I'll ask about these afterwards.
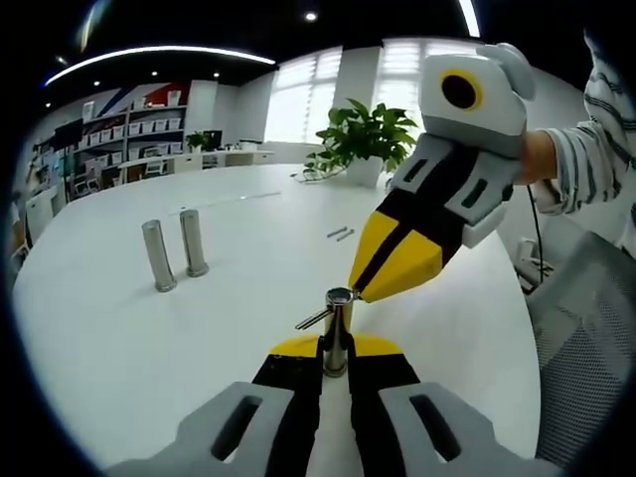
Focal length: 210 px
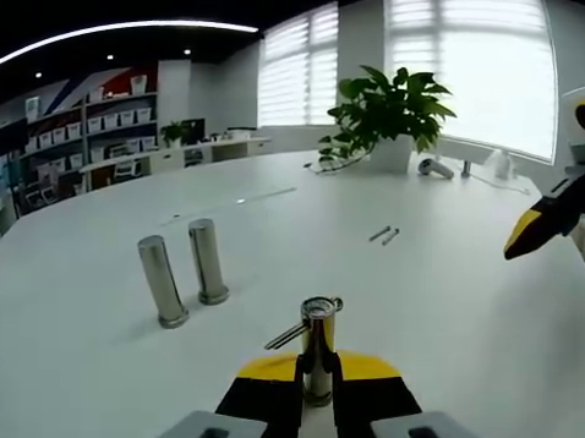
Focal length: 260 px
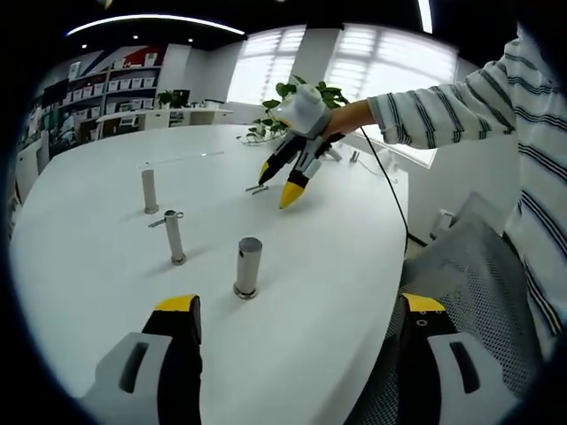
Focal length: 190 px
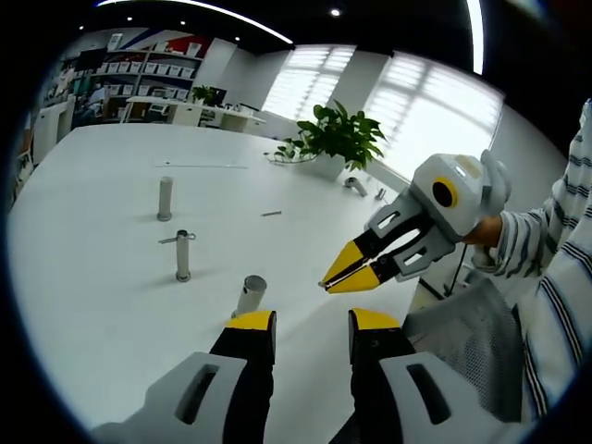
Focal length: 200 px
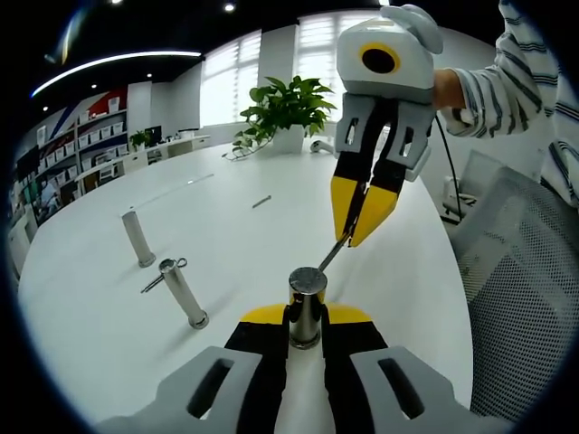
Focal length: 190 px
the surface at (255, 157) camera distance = 70 centimetres
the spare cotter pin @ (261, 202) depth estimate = 33 centimetres
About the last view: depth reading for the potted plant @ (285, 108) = 68 centimetres
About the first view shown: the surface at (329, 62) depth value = 250 centimetres
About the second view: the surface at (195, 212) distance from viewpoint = 42 centimetres
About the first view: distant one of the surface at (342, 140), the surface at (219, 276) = the surface at (342, 140)
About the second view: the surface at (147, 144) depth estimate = 438 centimetres
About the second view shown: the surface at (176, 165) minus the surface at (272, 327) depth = 252 centimetres
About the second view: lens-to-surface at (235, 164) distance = 94 centimetres
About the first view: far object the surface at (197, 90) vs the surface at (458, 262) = the surface at (197, 90)
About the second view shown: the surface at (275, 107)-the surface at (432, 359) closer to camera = the surface at (432, 359)
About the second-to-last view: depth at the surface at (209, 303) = 18 centimetres
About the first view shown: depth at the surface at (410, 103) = 198 centimetres
